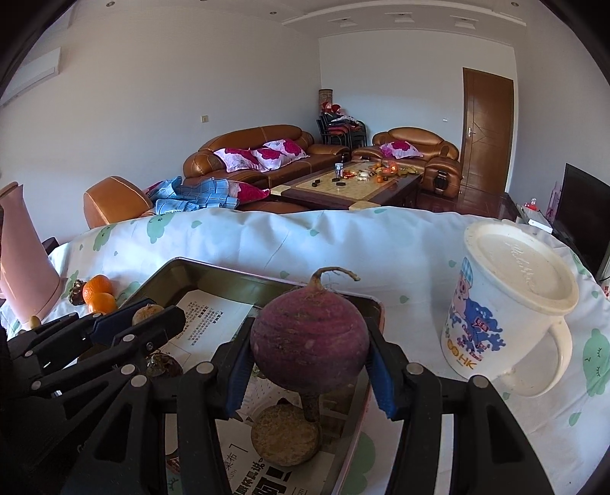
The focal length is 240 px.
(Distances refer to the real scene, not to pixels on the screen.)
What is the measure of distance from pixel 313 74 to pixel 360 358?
186.39 inches

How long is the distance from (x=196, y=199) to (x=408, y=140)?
314.8cm

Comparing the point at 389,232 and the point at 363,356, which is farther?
the point at 389,232

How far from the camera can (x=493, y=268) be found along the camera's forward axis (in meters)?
0.097

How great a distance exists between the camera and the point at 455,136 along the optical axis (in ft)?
9.264

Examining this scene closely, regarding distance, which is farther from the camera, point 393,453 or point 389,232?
point 389,232

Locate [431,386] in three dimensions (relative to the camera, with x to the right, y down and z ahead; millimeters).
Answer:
(41, 41, 62)

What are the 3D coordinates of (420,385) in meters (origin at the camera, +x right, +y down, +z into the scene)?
(0.037, 0.041, 0.063)

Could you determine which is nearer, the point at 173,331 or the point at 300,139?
the point at 173,331

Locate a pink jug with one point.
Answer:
(23,259)

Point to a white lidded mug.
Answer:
(511, 305)

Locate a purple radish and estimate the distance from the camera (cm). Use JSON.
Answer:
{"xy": [310, 343], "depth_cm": 8.0}

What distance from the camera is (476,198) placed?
2791mm

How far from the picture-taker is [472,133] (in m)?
2.649

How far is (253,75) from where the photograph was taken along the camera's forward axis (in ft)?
7.991

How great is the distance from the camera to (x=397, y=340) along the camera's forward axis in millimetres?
177

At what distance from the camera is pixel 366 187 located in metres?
1.503

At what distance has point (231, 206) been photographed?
1.244 meters

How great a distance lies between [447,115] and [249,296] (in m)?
4.157

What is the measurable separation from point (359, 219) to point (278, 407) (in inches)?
7.24
